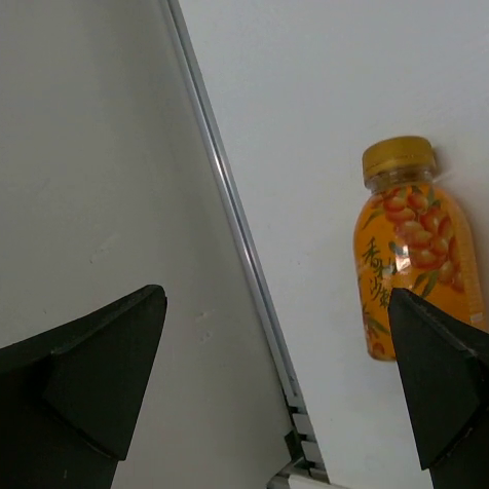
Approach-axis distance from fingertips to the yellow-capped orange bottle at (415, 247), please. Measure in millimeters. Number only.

42

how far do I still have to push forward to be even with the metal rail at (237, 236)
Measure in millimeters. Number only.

216

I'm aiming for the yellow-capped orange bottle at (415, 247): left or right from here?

right

